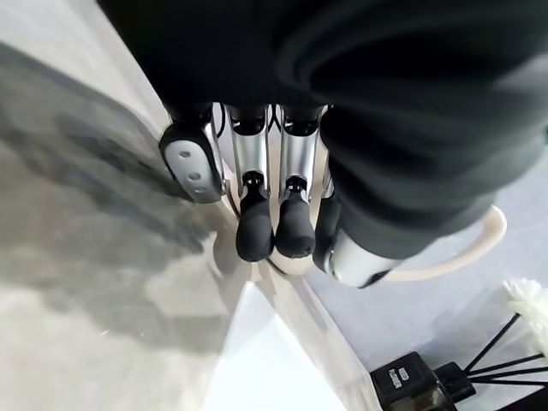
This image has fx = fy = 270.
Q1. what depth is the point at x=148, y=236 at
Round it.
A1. The point at x=148, y=236 sits about 10 cm away.

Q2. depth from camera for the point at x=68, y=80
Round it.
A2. Its depth is about 10 cm.

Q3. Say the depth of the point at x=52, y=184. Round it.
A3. The depth is 8 cm.

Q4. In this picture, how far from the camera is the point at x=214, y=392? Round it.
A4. 9 cm or so.

